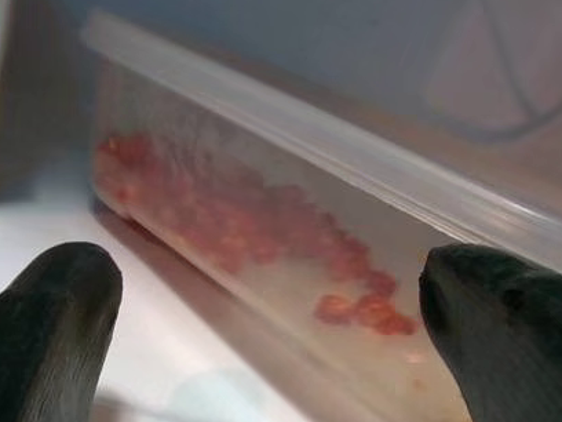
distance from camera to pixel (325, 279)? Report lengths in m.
0.142 meters or so.
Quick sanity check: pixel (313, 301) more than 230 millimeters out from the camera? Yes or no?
no
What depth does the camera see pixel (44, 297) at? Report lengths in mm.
About 70 millimeters from the camera.
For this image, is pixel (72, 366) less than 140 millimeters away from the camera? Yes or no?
yes
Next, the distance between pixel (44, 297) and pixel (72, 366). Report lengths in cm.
About 1.0 centimeters.
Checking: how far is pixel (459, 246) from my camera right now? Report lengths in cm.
Approximately 9.7 centimeters.
